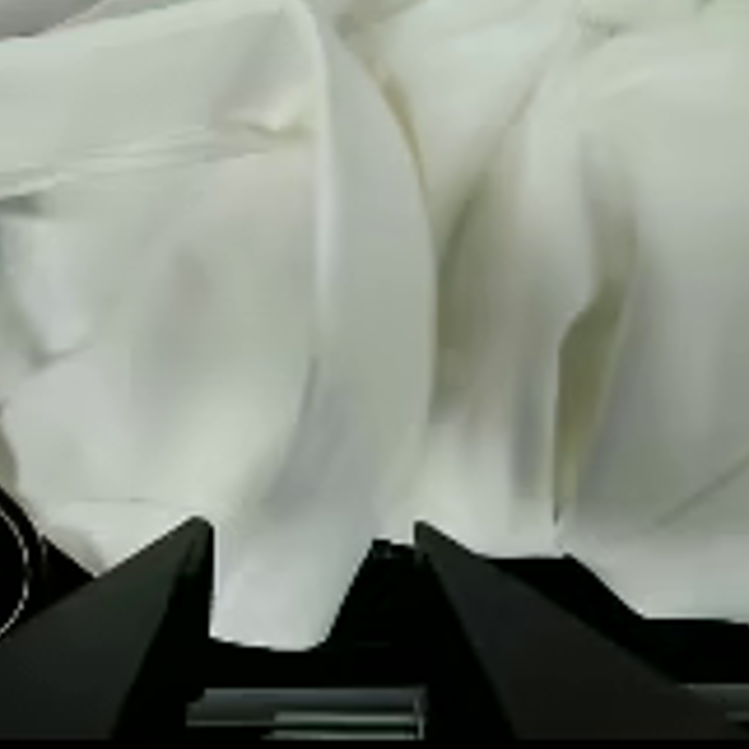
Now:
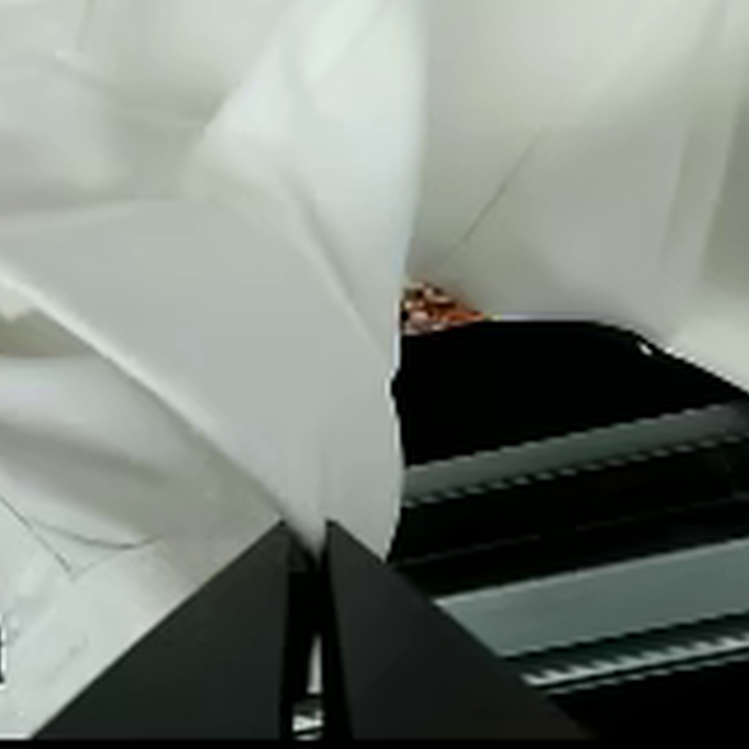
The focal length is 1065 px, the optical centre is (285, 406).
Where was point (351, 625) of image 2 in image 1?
on the gripper
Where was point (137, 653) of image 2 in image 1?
on the gripper
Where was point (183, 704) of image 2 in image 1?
on the gripper
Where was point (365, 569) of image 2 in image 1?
on the gripper
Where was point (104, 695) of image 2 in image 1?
on the gripper
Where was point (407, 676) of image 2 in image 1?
on the gripper
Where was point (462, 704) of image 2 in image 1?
on the gripper
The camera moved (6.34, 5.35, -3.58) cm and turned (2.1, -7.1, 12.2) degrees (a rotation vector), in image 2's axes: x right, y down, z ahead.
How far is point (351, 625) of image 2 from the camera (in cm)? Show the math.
In image 1: it moves with the camera, so can't triangulate
Estimated depth ~ 15.2 cm
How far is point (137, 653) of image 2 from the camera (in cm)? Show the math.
In image 1: it moves with the camera, so can't triangulate
Estimated depth ~ 14.5 cm
